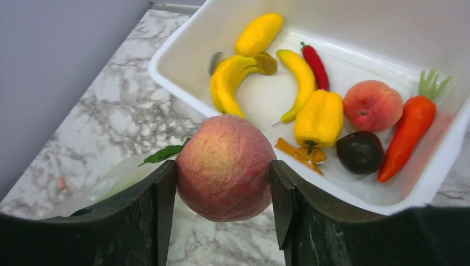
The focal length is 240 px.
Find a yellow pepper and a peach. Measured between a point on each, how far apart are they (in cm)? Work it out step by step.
Yellow pepper: pixel (318, 124), depth: about 34.5 cm
Peach: pixel (372, 102), depth: about 33.5 cm
Gap in the image plane: about 7.9 cm
Depth gap = 34.5 - 33.5 = 1.0 cm
Total distance = sqrt(gap in the image plane^2 + depth gap^2) = sqrt(7.9^2 + 1.0^2) = 8.0 cm
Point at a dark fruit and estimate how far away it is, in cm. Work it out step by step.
Pixel: (359, 149)
Edge pixels: (353, 133), (369, 173)
Size in pixels = sqrt((369 - 353)^2 + (173 - 133)^2) = 43 px
Real size: about 5.9 cm
Depth = focal length * real size / size in pixels = 240 * 5.9 / 43 = 32.9 cm
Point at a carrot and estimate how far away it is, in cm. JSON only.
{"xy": [420, 109], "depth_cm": 33.6}
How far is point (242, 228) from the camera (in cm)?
39.0
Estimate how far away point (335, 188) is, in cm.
24.0
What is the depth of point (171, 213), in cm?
12.2
